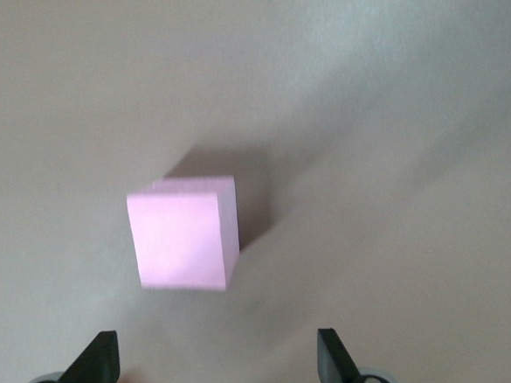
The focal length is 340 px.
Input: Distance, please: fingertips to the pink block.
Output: Approximately 8.0 centimeters
